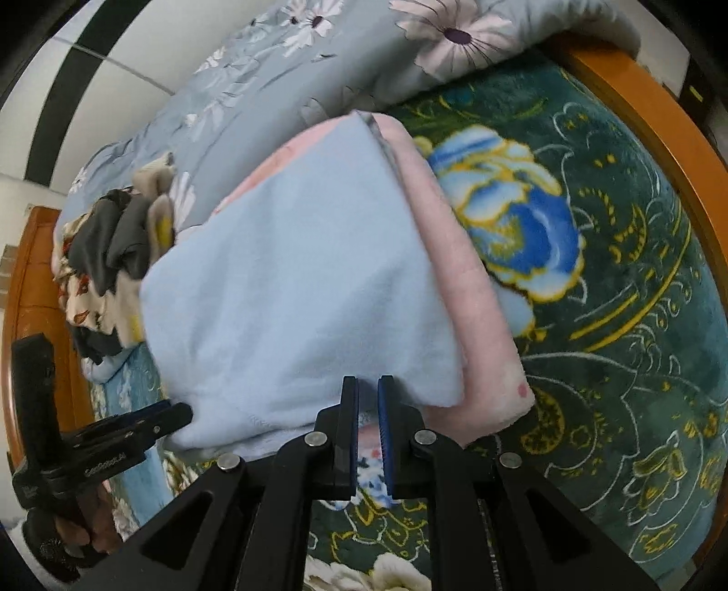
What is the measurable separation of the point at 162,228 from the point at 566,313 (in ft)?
1.52

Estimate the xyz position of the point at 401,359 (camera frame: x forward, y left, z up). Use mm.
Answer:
(111, -16, -19)

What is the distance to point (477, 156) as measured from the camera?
186 millimetres

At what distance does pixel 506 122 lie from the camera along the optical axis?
17.5 centimetres

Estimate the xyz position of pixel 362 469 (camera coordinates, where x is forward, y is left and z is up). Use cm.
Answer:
(20.0, 0.0, -12.6)

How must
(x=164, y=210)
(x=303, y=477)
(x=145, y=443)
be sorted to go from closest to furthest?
(x=303, y=477) < (x=145, y=443) < (x=164, y=210)

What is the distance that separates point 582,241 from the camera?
14.4 cm

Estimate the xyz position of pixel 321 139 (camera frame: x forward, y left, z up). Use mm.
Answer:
(144, 25, 104)

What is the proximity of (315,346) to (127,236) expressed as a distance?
1.172 ft

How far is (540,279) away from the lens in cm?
15.8

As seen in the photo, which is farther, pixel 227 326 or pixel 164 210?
pixel 164 210

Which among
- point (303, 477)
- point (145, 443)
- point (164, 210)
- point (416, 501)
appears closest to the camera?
point (303, 477)

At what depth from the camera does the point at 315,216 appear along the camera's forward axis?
0.14m

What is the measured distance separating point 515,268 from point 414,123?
165mm

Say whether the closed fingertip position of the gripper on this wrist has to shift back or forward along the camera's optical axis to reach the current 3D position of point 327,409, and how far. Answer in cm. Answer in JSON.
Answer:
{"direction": "back", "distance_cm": 3.2}

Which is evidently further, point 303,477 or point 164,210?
point 164,210

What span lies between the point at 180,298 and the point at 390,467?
172 mm

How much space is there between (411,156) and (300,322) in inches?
4.78

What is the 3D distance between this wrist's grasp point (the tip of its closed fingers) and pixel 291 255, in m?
0.08

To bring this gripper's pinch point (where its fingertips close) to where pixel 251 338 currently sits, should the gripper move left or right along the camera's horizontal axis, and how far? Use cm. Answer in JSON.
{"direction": "left", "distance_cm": 6.0}

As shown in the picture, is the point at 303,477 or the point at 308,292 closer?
the point at 303,477

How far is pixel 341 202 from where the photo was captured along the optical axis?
0.13 metres

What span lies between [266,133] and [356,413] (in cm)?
26.1

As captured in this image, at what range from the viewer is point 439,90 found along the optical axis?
8.15 inches

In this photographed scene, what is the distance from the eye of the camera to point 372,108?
22.1 centimetres

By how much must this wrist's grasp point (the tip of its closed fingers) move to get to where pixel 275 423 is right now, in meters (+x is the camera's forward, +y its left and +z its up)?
(0.004, 0.047, -0.021)

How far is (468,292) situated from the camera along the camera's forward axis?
0.13 metres
